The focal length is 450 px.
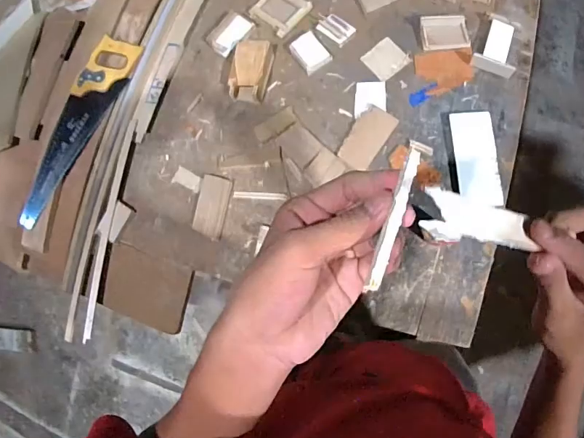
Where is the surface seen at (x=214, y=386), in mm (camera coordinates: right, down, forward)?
(-54, 110, 281)

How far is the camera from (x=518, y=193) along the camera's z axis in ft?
4.31

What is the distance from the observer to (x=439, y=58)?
729mm

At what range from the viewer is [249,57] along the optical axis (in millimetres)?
746

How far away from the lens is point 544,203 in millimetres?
1288

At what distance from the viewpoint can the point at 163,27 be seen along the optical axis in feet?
2.60

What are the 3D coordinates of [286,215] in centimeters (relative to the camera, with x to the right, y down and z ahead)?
(-0.3, -0.2, 28.8)

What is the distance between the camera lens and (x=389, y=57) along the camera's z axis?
744 millimetres

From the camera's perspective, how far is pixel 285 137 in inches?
29.77

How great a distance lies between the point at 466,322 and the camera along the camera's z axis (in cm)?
67.5

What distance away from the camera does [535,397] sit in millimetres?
325

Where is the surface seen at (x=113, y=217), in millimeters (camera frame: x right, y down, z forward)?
(-328, -2, 774)
